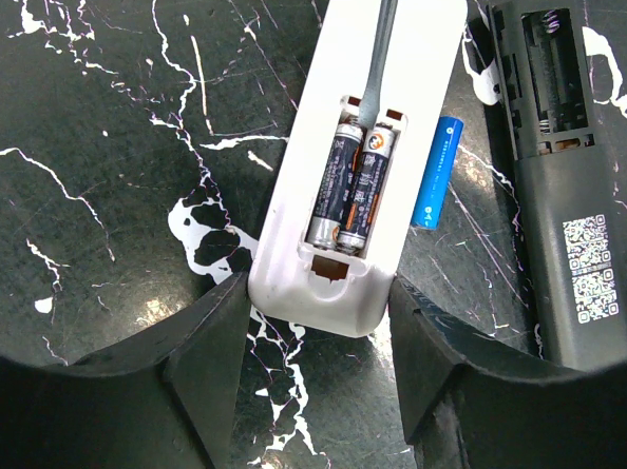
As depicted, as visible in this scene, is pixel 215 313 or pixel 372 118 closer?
pixel 215 313

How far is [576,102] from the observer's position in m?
0.159

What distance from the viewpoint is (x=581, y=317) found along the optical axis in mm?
157

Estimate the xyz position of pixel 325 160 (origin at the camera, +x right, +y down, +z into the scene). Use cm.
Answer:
(0.4, -2.5, 13.8)

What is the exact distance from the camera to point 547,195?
154mm

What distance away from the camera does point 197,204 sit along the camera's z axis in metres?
0.150

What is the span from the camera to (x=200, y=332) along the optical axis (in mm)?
90

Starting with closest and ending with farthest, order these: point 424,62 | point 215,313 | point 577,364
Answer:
point 215,313, point 424,62, point 577,364

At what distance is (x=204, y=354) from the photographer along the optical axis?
0.092 meters

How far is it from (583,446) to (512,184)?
0.463 feet

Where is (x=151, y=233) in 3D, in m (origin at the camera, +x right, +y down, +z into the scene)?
(-0.058, 0.000, 0.148)

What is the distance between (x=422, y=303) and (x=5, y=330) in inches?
5.53

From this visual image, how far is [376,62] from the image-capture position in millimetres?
134

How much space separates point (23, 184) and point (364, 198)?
11.7 centimetres

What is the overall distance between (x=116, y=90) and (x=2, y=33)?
40 millimetres

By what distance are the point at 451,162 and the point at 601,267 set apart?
73mm

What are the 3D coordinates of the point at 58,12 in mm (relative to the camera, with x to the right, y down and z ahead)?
(-88, -77, 142)

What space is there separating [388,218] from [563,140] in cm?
7.9

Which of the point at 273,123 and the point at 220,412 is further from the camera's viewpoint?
the point at 273,123

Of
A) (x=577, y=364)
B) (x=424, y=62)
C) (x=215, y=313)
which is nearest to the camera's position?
(x=215, y=313)

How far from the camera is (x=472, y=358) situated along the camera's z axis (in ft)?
0.246

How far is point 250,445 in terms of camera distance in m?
0.156

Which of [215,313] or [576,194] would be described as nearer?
[215,313]
